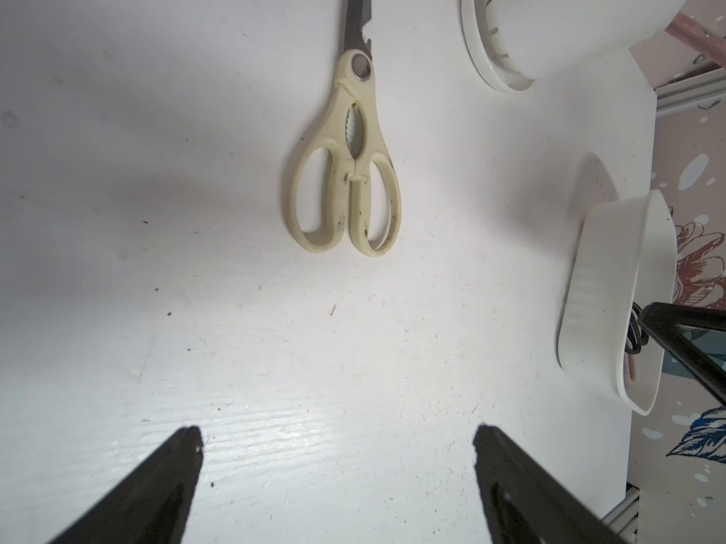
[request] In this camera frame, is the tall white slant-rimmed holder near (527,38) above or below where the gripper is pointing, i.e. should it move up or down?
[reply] Nudge it up.
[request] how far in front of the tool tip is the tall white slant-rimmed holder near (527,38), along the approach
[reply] Around 23 centimeters forward.
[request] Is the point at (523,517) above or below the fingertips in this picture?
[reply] The point at (523,517) appears below the fingertips in the picture.
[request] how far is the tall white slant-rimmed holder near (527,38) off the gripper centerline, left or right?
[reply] Just about 15 centimeters right.
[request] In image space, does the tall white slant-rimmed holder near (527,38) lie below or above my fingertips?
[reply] In the picture, the tall white slant-rimmed holder near (527,38) is above the fingertips.
